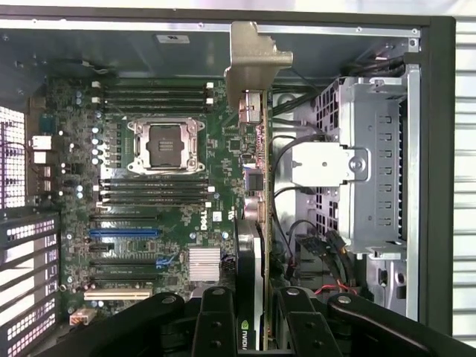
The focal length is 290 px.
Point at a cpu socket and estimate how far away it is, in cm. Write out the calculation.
Position in the image: (166, 141)
Edges: (133, 146), (197, 146)
Span in the image = 197 - 133 = 64 px
Physical span ~ 8.5 cm
Depth = focal length * physical span / span in the image = 290 * 8.5 / 64 = 38.5 cm
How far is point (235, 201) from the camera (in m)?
0.40
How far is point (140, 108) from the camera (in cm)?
39.0
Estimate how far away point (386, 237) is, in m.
0.32
